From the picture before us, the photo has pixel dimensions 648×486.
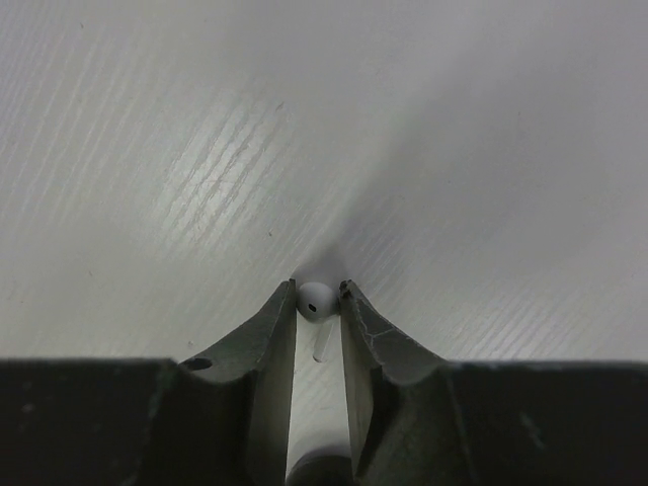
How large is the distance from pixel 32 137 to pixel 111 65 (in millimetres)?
41

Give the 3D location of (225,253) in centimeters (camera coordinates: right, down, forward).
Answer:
(-3.7, 0.4, 15.0)

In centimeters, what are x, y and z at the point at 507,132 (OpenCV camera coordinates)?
(6.3, -3.9, 13.5)

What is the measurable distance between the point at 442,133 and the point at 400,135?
1.5 cm

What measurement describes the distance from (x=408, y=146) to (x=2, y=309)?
0.174 meters

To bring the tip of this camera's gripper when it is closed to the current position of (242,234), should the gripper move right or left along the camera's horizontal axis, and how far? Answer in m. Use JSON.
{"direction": "left", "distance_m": 0.029}

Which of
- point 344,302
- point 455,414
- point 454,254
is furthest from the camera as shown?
point 454,254

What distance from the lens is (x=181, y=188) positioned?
0.475 feet

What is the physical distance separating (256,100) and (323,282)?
7.0cm

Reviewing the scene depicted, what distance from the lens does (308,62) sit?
0.133 metres

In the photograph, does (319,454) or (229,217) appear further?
(319,454)

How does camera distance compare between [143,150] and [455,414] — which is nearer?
[455,414]

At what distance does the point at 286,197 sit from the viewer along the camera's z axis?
0.144 m

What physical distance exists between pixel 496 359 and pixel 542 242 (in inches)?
1.93

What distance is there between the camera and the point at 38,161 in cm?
14.5

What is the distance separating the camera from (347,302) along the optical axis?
12.0 centimetres

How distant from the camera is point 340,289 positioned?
0.144 m

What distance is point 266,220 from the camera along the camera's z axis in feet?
0.479

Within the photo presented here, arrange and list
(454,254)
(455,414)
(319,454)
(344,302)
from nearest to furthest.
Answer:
(455,414)
(344,302)
(454,254)
(319,454)

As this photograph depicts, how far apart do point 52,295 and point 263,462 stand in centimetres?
13.3

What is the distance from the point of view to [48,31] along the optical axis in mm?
134

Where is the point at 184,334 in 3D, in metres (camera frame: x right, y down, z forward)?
(-0.056, 0.036, 0.159)

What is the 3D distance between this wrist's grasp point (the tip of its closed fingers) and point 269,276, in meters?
0.019

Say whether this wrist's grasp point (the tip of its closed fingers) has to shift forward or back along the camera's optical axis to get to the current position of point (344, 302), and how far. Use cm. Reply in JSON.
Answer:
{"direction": "back", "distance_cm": 2.7}

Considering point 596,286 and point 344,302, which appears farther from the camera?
point 596,286

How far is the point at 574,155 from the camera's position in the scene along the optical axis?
13.6cm

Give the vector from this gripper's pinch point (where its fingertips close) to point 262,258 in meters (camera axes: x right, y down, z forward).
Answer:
(-0.021, -0.011, 0.000)
